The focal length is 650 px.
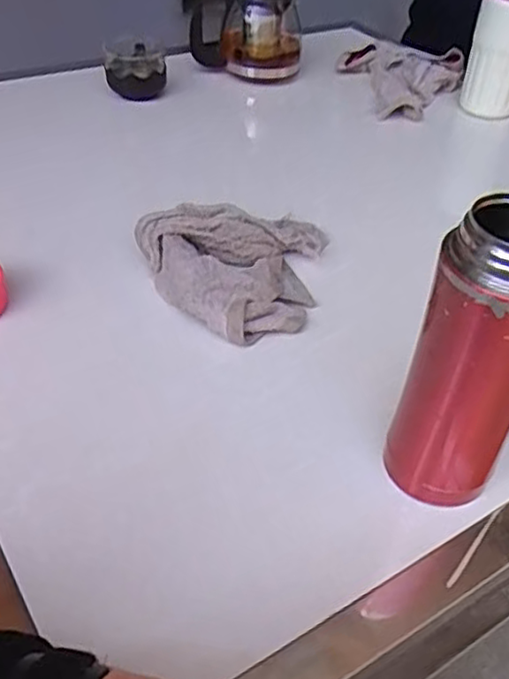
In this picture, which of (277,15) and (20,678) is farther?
(277,15)

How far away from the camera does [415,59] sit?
0.935 m

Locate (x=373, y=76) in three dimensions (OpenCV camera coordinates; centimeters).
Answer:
(16.5, -36.2, 91.8)

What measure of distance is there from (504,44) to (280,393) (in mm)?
601

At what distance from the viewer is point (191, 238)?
0.564 meters

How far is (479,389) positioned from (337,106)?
2.500 ft

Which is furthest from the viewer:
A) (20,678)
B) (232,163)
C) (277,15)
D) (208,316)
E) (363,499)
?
(232,163)

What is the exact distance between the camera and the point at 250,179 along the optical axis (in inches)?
43.55

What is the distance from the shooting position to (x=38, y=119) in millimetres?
968

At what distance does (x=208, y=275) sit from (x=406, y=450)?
0.687 ft

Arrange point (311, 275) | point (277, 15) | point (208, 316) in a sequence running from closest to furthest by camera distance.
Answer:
point (208, 316) → point (311, 275) → point (277, 15)

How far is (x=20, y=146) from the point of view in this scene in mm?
1032

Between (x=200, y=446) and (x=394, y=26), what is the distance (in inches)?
87.40

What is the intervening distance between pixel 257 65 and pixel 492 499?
739 millimetres

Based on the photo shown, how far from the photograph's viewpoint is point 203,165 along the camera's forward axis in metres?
1.054

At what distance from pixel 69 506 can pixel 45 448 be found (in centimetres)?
4.7

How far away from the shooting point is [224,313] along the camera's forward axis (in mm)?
500

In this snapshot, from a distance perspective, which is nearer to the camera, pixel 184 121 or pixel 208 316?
pixel 208 316

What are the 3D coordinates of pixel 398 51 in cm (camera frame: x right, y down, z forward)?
(20.8, -41.1, 95.4)

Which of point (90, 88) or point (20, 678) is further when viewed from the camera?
point (90, 88)

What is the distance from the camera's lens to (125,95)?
886 millimetres

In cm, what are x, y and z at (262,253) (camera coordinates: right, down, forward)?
(0.7, -7.5, 57.4)

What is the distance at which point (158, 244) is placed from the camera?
560 millimetres
